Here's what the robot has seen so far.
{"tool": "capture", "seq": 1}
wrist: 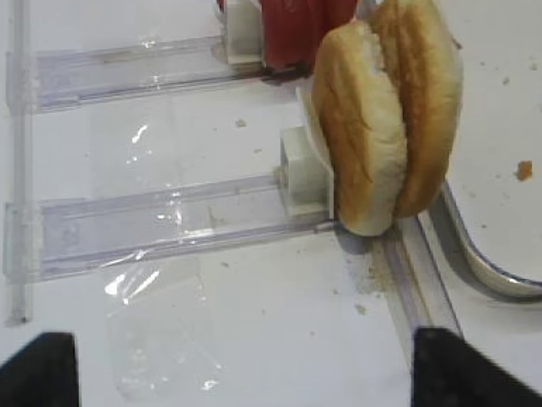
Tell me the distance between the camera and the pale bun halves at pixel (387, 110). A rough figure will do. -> 257 millimetres
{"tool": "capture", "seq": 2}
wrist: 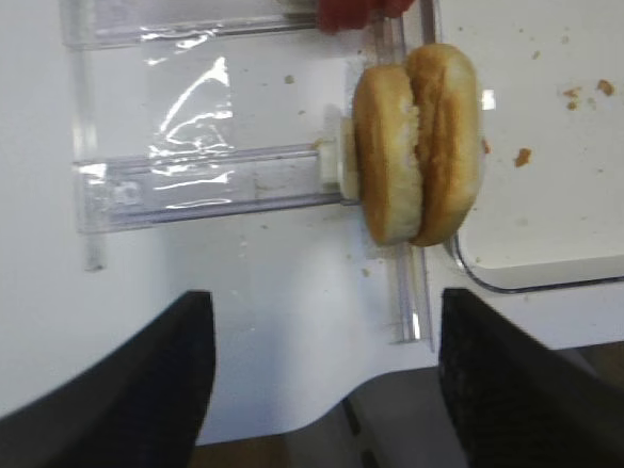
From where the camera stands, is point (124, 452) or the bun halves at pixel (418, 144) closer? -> point (124, 452)
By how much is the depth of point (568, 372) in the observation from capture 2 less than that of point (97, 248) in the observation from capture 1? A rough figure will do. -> 236 millimetres
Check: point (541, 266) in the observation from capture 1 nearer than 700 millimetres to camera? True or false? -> true
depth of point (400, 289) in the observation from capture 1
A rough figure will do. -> 310 millimetres
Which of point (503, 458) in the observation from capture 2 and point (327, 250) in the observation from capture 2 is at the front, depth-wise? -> point (503, 458) in the observation from capture 2
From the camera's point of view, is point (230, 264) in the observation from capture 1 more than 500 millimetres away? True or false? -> false
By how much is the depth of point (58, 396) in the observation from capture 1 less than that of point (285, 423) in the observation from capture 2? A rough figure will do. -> 195 millimetres
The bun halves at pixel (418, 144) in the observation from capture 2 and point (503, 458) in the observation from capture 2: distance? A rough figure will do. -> 153 millimetres
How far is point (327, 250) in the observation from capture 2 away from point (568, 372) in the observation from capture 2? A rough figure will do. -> 220 millimetres
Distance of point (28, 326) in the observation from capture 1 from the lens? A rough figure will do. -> 295 millimetres
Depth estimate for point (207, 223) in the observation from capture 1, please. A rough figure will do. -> 327 millimetres
